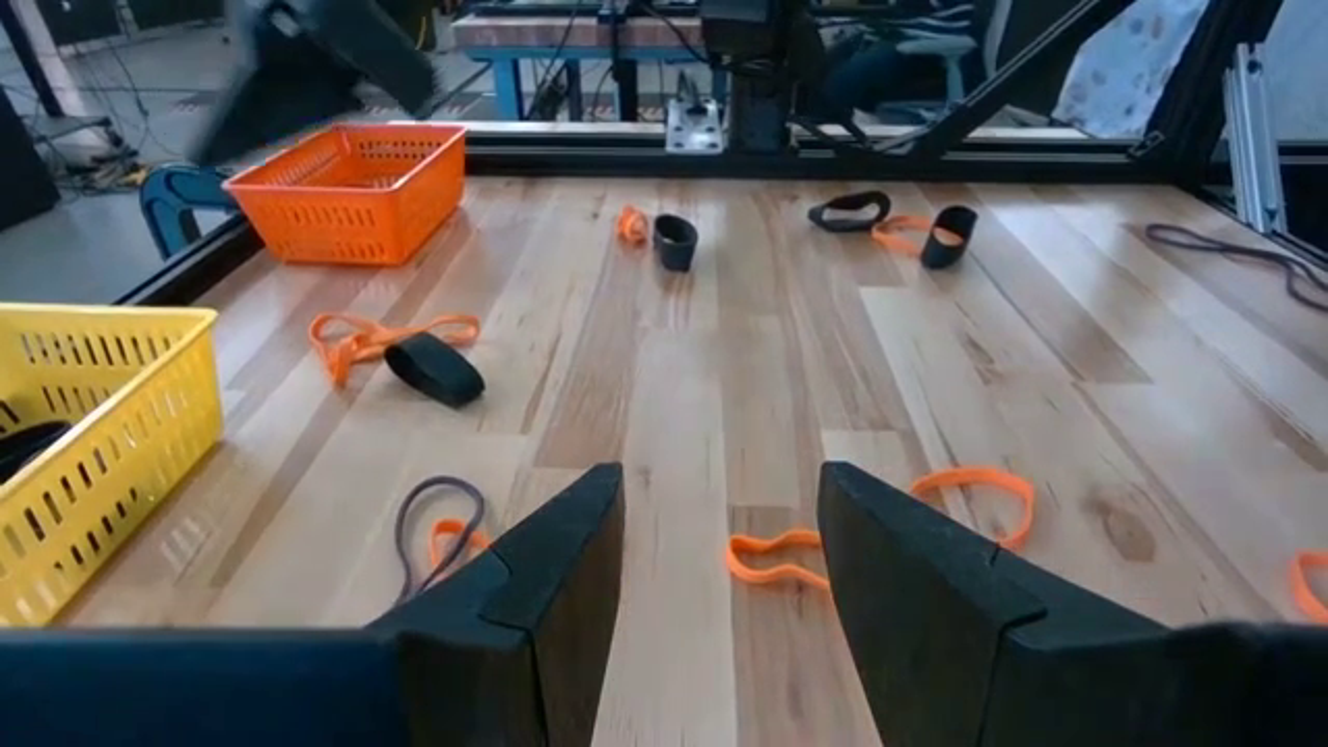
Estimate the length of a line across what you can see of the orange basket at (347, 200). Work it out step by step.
Physical span ≈ 15.6 cm
Edge pixels: (231, 194), (461, 194)
Span in pixels = 461 - 231 = 230 px
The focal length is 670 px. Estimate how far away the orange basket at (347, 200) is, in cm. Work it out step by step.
Distance = focal length · physical span / span in pixels = 670 · 15.6 / 230 = 45.4 cm
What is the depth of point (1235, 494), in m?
0.27
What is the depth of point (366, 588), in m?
0.23
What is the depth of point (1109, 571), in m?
0.24
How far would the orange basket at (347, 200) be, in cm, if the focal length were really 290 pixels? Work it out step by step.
Distance = focal length · physical span / span in pixels = 290 · 15.6 / 230 = 19.7 cm
